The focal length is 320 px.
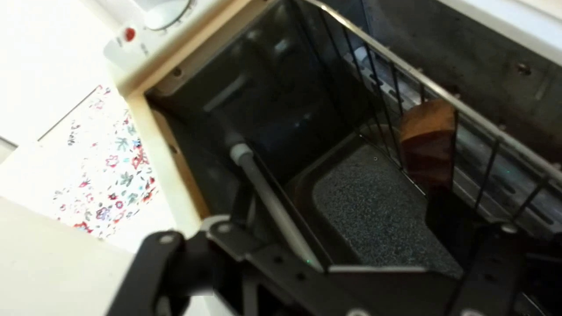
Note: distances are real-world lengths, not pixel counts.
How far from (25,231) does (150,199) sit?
0.203m

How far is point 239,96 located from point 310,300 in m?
0.206

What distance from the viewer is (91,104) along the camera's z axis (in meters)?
1.255

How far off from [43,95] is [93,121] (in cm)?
64.1

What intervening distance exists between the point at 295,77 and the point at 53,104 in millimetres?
1702

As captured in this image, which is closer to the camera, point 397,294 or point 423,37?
point 397,294

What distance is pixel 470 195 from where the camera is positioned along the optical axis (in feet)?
0.734

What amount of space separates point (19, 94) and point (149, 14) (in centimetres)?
168.8

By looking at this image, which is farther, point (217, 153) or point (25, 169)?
point (25, 169)

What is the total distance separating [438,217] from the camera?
14.8 centimetres

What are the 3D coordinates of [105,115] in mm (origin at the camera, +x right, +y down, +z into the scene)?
(-579, -143, 1058)

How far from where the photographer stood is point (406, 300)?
84 mm

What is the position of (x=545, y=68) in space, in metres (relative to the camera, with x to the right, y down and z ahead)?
(0.121, -0.041, 0.148)

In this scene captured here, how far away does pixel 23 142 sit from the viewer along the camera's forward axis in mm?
1626

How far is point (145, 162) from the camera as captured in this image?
68.4 cm

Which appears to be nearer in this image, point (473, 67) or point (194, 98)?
point (473, 67)

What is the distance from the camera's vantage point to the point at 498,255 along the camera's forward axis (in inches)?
3.62

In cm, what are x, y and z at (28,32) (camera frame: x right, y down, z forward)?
(-104.1, -51.9, 132.2)

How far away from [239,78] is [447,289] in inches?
7.91

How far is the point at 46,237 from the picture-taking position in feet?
1.468

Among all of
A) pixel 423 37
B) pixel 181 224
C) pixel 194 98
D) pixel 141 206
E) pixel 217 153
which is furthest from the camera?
pixel 141 206

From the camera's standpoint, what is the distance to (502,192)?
19.0 cm

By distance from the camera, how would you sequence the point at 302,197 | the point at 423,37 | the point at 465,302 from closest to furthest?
the point at 465,302 < the point at 423,37 < the point at 302,197
